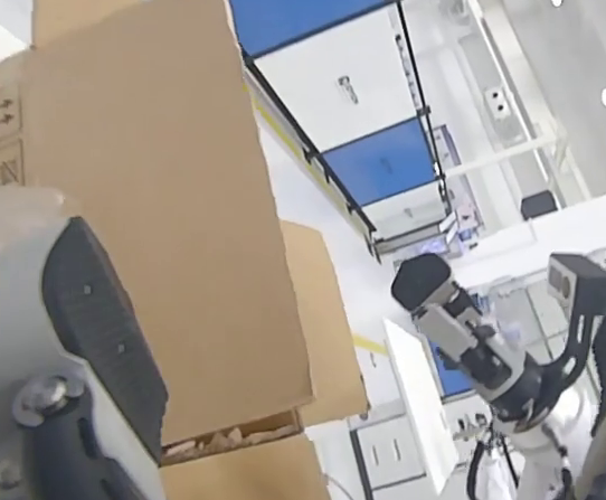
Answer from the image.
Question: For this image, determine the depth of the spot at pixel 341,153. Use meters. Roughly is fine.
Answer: 4.45m

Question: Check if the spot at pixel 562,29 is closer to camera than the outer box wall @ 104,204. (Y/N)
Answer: N

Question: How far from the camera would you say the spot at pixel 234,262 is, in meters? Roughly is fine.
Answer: 0.24m

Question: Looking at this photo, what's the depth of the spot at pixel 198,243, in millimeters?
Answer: 248mm

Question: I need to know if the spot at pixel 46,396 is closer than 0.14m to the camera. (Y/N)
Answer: Y

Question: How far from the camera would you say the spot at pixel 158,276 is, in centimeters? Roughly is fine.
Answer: 25cm

